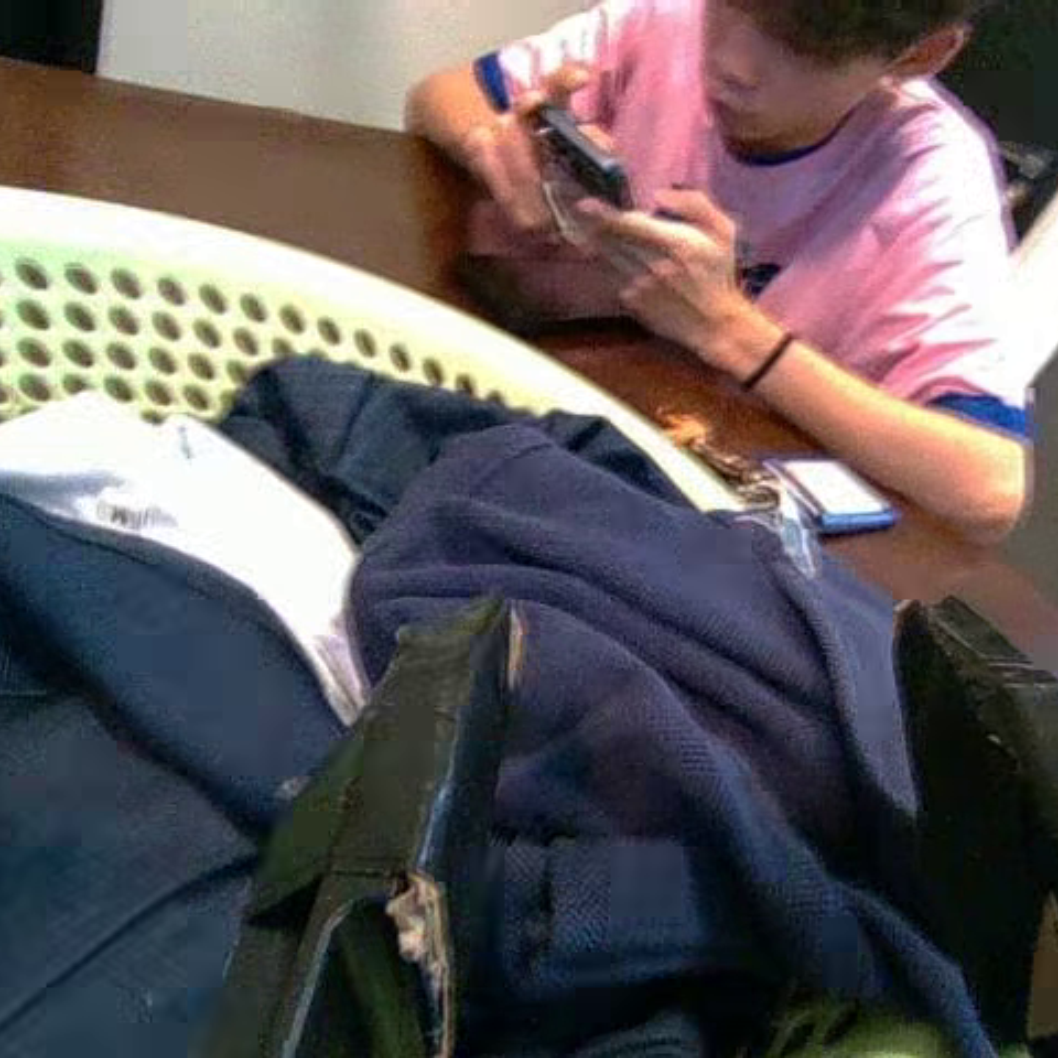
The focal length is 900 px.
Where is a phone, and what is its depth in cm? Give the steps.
Position in the image: (843, 505)
Opposite edges: (785, 459), (872, 530)
Size in pixels = sqrt((872 - 785)**2 + (530 - 459)**2) = 112 px
True size ~ 6.7 cm
Distance from the camera = focal length * true size / size in pixels = 900 * 6.7 / 112 = 53.8 cm
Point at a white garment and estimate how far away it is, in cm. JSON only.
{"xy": [173, 483], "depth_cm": 20.6}
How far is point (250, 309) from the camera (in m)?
0.257
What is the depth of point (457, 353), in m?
0.281
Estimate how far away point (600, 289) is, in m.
0.598
